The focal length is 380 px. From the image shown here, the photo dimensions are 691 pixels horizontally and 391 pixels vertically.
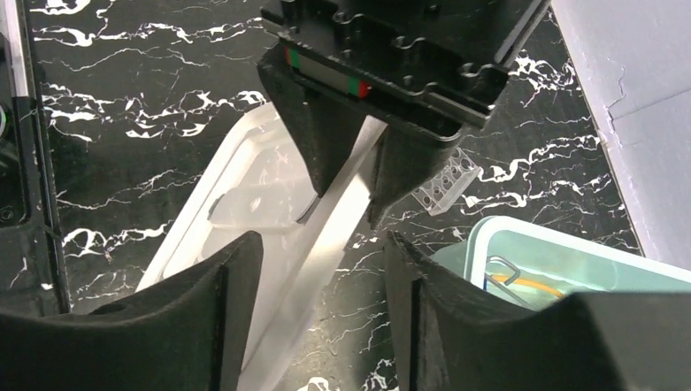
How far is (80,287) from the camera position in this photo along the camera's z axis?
35.1 centimetres

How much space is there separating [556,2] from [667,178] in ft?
1.044

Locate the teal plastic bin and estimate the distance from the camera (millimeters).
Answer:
(585,246), 342 millimeters

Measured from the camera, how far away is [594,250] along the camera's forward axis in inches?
13.52

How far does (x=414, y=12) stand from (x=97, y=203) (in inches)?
14.71

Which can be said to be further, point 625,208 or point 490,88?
point 625,208

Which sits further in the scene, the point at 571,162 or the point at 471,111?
the point at 571,162

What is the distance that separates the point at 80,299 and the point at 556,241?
43.3 centimetres

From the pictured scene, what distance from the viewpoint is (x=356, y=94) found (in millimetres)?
121

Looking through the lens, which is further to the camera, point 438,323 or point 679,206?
point 679,206

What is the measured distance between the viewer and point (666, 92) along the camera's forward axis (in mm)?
514

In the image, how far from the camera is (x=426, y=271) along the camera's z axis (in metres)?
0.099

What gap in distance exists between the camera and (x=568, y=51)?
0.602 meters

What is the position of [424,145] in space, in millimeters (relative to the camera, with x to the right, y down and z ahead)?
(25, -16, 120)

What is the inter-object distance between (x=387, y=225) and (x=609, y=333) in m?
0.420

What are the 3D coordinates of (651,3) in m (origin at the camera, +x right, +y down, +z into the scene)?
(0.408, -0.255, 0.510)

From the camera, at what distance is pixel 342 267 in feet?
1.395

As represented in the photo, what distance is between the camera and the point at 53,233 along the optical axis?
356 millimetres
